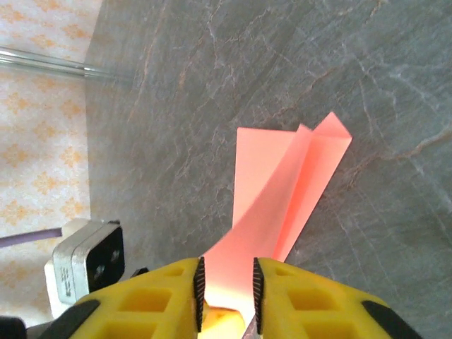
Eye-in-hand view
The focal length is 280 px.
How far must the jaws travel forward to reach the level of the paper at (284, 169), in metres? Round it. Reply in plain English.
Ignoring sideways offset, the paper at (284, 169) is ahead of the fingertips along the gripper's axis by 0.08 m.

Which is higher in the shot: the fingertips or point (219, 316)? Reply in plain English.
The fingertips are higher in the shot.

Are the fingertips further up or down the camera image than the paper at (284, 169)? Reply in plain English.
In the camera image, the fingertips appear further down.

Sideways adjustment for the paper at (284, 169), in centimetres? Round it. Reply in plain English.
In the left-right direction, the paper at (284, 169) is displaced from the claw by 3 cm right.

